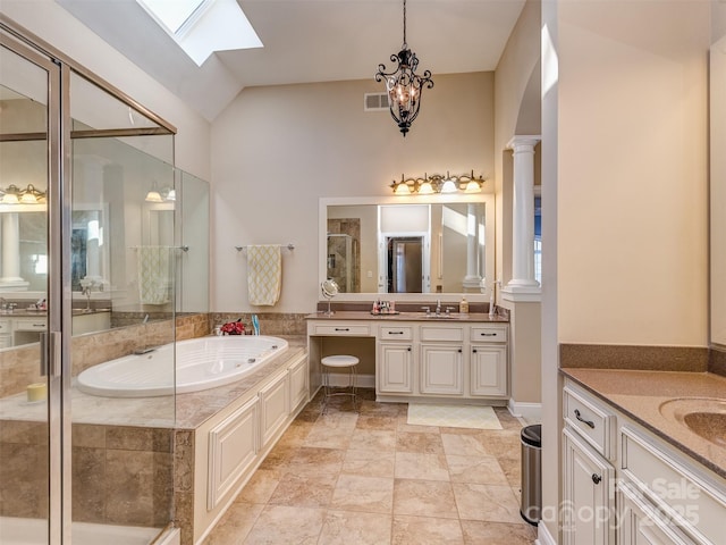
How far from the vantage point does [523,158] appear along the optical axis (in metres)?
3.32

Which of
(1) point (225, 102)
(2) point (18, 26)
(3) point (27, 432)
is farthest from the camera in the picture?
(1) point (225, 102)

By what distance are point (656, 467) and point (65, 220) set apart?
6.91ft

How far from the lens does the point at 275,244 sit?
164 inches

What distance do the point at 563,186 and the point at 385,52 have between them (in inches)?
110

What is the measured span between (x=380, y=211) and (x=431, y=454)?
2.54 metres

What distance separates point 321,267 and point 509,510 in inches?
113

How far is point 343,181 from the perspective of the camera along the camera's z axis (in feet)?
13.5

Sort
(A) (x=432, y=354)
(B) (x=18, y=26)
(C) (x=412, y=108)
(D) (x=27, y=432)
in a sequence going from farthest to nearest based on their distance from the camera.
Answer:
(A) (x=432, y=354)
(C) (x=412, y=108)
(D) (x=27, y=432)
(B) (x=18, y=26)

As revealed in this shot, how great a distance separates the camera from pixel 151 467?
68.5 inches

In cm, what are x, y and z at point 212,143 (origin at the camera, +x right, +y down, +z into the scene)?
(-179, -154, 424)

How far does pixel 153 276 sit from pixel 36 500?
1517 millimetres

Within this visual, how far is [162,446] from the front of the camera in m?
1.75

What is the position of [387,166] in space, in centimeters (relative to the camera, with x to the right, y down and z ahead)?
(28, -121, 405)

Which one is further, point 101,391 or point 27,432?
point 101,391

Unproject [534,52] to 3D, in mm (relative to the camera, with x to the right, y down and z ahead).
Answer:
(1288, -1645, 2662)

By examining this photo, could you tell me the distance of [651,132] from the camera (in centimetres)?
151

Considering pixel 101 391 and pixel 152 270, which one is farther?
pixel 152 270

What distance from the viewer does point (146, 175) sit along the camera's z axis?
8.70ft

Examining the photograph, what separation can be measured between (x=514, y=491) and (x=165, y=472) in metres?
1.96

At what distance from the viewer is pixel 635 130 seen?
1.52 metres

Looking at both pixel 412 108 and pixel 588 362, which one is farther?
pixel 412 108

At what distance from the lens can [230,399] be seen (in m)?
2.10
